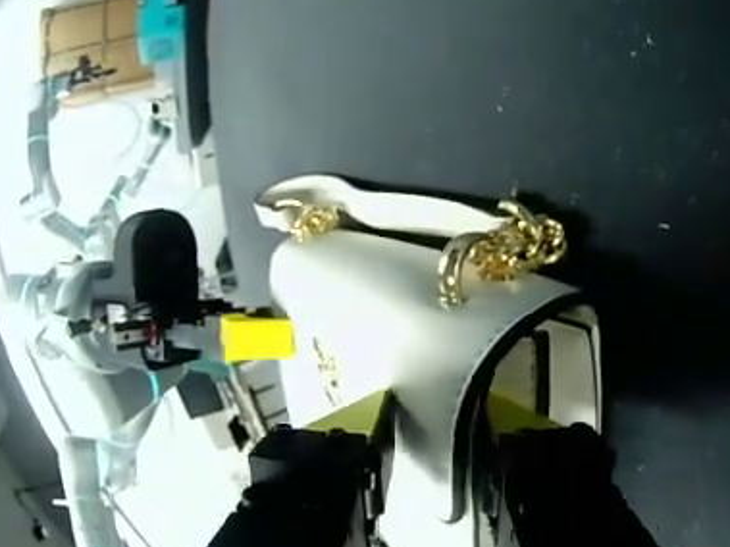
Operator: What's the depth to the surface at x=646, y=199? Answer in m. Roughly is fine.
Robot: 0.08 meters.
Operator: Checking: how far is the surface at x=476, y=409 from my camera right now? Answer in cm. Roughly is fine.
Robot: 9 centimeters.
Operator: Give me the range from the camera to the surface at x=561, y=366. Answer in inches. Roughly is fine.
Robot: 4 inches.
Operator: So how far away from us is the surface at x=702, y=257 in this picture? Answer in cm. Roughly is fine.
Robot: 7 centimeters.
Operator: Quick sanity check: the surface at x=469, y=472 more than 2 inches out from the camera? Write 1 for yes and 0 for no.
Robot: 1
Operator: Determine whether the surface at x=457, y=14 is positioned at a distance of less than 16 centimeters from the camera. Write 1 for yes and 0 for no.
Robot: 1
